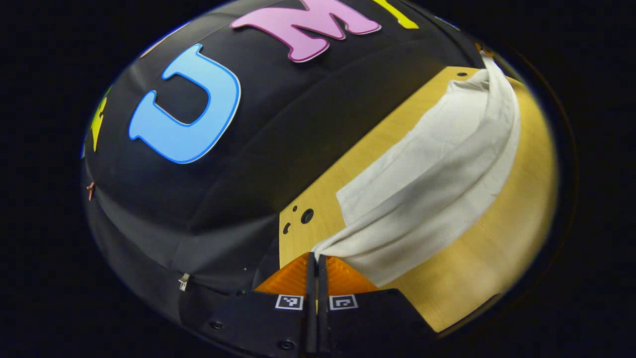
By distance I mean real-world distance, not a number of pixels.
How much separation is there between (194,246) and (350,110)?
76.3 cm

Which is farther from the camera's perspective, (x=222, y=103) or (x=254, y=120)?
(x=254, y=120)

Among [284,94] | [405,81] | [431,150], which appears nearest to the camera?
[431,150]

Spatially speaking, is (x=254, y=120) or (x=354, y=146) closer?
(x=254, y=120)

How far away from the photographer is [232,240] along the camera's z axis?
0.513 meters

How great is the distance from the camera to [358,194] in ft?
1.192

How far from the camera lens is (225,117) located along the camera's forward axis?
0.297 meters

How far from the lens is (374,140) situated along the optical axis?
1.517 ft

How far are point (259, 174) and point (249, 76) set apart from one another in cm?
30.9

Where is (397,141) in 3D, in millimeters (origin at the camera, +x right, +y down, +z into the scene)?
(217, -126, 383)

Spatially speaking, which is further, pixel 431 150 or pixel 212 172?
pixel 212 172

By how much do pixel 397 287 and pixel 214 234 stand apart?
1.973 ft

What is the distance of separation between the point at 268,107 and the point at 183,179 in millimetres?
334

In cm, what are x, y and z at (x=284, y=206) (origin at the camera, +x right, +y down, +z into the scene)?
(-12.6, 10.3, 58.4)

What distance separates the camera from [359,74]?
32.8 cm

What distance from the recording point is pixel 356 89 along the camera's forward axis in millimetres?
361

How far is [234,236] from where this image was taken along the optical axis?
0.519 metres

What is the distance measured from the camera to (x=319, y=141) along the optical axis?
0.446 meters

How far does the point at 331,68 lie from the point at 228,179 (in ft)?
1.444

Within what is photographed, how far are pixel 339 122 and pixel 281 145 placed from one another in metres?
0.178

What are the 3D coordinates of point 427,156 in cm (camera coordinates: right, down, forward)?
(23.0, -6.1, 27.5)

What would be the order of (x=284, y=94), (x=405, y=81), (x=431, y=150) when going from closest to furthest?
1. (x=431, y=150)
2. (x=284, y=94)
3. (x=405, y=81)

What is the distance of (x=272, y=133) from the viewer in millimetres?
375
